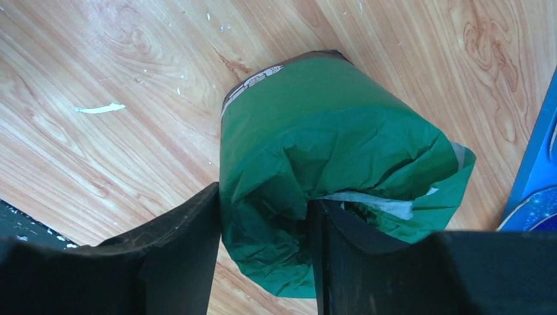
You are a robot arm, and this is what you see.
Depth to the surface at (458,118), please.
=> Depth: 0.244 metres.
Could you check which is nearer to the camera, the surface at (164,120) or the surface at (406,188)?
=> Should be the surface at (406,188).
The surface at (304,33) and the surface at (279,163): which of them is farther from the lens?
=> The surface at (304,33) is further.
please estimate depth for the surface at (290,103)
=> 0.116 metres.
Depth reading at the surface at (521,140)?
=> I'd say 0.266 metres.
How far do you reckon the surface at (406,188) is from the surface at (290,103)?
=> I get 0.059 metres.
